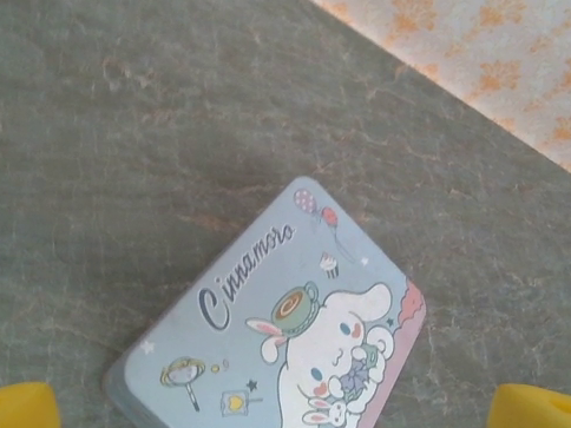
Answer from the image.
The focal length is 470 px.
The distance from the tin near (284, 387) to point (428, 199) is 31cm.
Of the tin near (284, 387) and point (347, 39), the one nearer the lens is the tin near (284, 387).
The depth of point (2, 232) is 27cm.
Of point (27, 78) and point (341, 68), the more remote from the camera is point (341, 68).
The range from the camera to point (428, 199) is 49cm.
